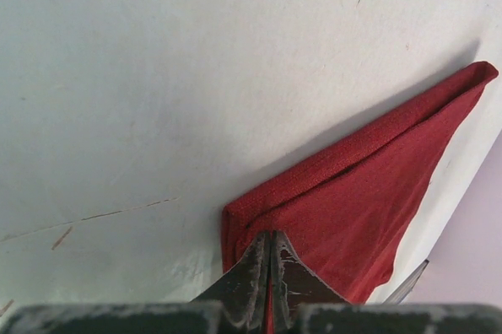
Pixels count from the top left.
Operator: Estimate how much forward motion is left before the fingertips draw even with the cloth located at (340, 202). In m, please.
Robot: That'd be 0.032 m.
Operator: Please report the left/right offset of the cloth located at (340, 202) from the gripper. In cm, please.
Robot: Something like 3.5 cm to the right.
